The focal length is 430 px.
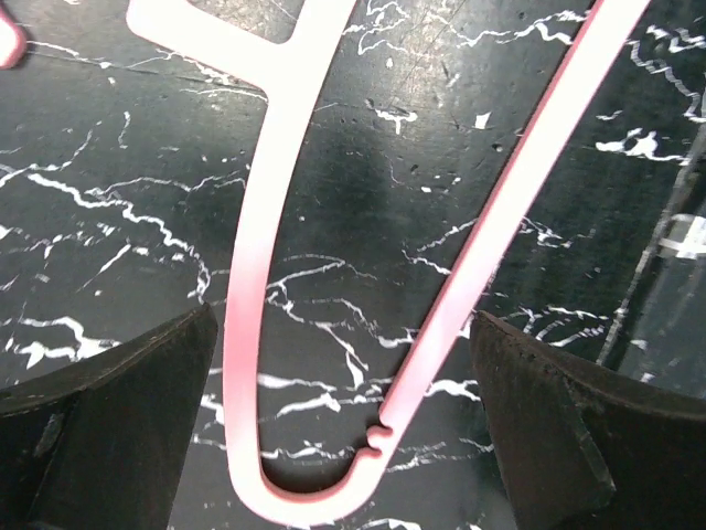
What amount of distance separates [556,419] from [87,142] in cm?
17.5

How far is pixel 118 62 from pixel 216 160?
0.151 feet

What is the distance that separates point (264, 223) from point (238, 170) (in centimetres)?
2.3

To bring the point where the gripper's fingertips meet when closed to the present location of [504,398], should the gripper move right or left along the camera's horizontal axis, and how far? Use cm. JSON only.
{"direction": "right", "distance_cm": 4.5}

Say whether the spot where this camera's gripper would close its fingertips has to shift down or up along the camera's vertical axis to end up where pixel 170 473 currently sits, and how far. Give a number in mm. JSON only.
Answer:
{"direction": "down", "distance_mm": 36}

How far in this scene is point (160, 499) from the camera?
0.359ft

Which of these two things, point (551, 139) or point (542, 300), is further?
point (542, 300)

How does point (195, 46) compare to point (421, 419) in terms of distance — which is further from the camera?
point (421, 419)

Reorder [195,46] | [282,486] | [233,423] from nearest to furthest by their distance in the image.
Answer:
[195,46], [233,423], [282,486]

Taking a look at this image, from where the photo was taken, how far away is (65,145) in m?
0.16

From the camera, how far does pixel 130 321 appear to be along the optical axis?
7.47 inches

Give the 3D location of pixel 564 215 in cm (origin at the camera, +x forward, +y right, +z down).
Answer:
(19.1, 9.7, -2.3)

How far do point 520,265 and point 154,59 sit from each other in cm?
17.1

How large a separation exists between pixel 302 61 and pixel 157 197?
77 mm

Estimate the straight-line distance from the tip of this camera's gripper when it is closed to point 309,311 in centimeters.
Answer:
5.0

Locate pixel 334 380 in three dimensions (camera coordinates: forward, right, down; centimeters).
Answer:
(21.3, -0.5, 5.5)

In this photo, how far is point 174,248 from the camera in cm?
17.9

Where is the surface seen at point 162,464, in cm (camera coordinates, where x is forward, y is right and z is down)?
(11.0, -4.7, 5.0)

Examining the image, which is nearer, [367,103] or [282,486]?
[367,103]

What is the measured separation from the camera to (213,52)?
0.15 metres

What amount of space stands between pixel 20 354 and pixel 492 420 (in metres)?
0.20

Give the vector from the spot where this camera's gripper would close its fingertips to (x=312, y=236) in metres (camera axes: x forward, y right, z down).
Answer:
(0.034, -0.012, -0.032)

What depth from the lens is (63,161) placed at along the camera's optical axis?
16.1 cm

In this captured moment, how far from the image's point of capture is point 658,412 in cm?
6.7

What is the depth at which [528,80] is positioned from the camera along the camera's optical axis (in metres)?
0.17

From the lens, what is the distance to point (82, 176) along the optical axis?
0.16m

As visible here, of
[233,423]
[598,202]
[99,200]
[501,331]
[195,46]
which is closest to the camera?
[501,331]
